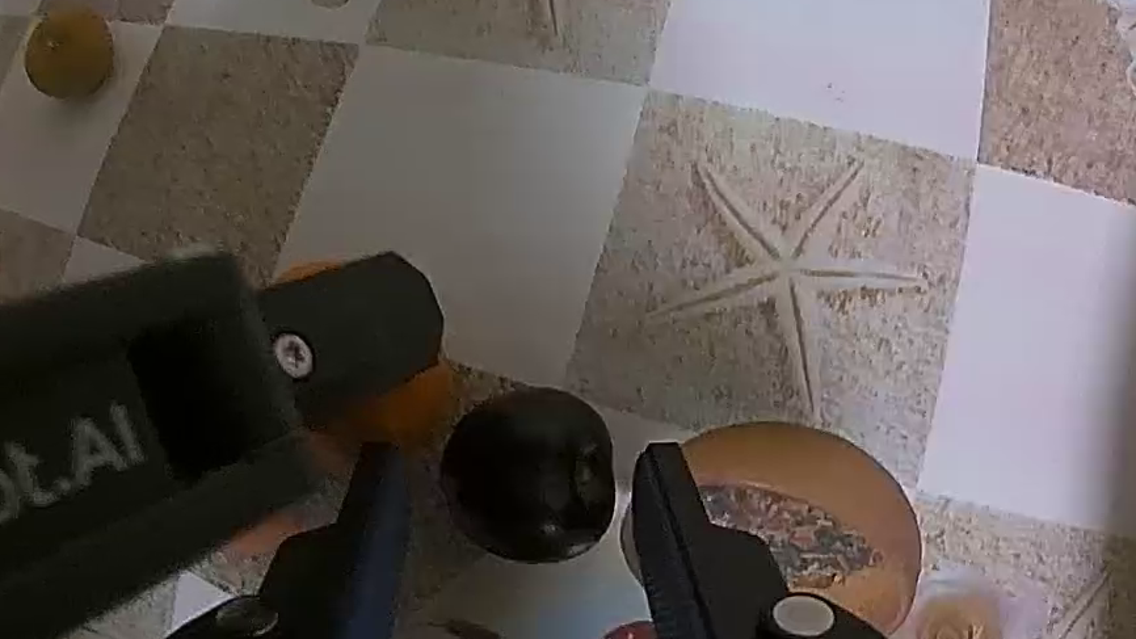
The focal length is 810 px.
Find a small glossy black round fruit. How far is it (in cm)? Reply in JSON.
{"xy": [527, 462], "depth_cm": 12.2}
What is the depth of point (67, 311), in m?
0.04
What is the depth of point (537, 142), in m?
0.16
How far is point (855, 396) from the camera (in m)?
0.13
